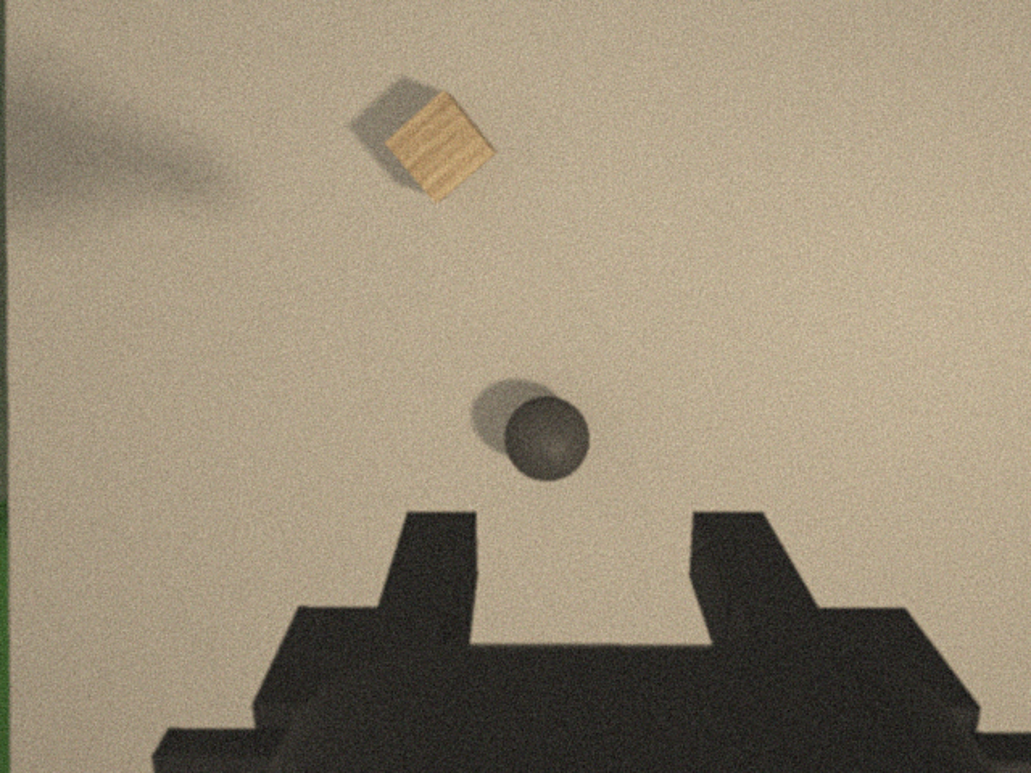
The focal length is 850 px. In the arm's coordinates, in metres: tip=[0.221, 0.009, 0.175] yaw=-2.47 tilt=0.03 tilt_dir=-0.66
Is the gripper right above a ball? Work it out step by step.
Ball: at (546, 438)
Going straight down, the gripper lands at: (555, 298)
Error right in the picture: about -0.004 m
Error up in the picture: about -0.060 m
Picture right, in the arm's axes = (cos(yaw), sin(yaw)) = (cos(-2.47), sin(-2.47)) = (-0.783, -0.622)
Picture up, in the arm's axes = (-sin(yaw), cos(yaw)) = (0.622, -0.783)
Move = error right * picture right + error up * picture up = -0.004 * (-0.783, -0.622) + (-0.060) * (0.622, -0.783) = (-0.034, 0.049) m
New position = tip + move = (0.221, 0.009) + (-0.034, 0.049) = (0.187, 0.058) m
Distance to move = sqrt((-0.034)^2 + 0.049^2) = 0.060 m
Lined up (within 0.02 m)? 0.060 >= 0.02, so no
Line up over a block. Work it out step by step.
Block: at (440, 147)
Going straight down, the gripper lands at: (555, 298)
Error right in the picture: about -0.051 m
Error up in the picture: about 0.074 m
Picture right, in the arm's axes = (cos(yaw), sin(yaw)) = (cos(-2.47), sin(-2.47)) = (-0.783, -0.622)
Picture up, in the arm's axes = (-sin(yaw), cos(yaw)) = (0.622, -0.783)
Move = error right * picture right + error up * picture up = -0.051 * (-0.783, -0.622) + 0.074 * (0.622, -0.783) = (0.086, -0.026) m
New position = tip + move = (0.221, 0.009) + (0.086, -0.026) = (0.307, -0.017) m
Distance to move = sqrt(0.086^2 + (-0.026)^2) = 0.090 m
Lined up already (within 0.02 m)? 0.090 >= 0.02, so no
